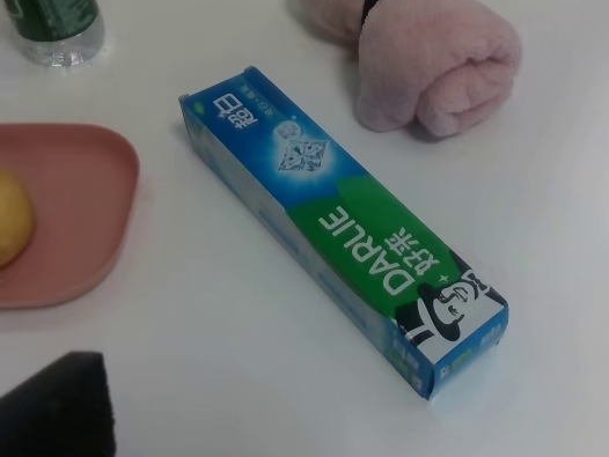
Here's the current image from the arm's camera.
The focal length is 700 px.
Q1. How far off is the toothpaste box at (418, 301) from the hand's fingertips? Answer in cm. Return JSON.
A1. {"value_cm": 25.3}

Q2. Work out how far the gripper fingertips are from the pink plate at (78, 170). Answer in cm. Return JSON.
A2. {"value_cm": 39.8}

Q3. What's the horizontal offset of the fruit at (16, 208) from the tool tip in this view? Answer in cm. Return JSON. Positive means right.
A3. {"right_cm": -19.7}

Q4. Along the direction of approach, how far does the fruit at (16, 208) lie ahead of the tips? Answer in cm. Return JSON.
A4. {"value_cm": 28.6}

